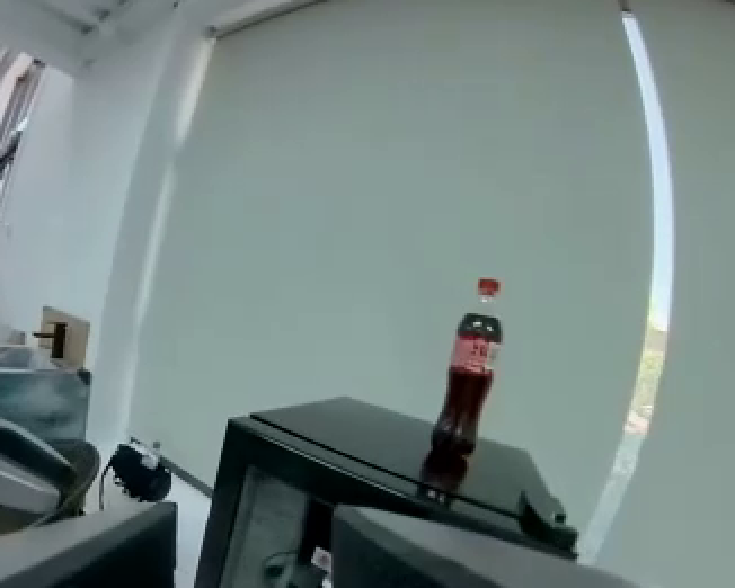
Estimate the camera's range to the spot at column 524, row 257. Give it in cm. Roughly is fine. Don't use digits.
Ninety-two centimetres.
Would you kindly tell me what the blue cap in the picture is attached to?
The cap is red, on a bottle.
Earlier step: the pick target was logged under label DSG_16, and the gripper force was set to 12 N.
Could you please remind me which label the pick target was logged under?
The pick target was logged under the label DSG_16.
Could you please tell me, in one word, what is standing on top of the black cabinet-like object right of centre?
Bottle
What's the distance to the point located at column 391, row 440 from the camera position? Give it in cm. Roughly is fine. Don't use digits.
Forty-seven centimetres.
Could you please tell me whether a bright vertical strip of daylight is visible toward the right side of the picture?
Yes, a bright strip of daylight is visible toward the right side.
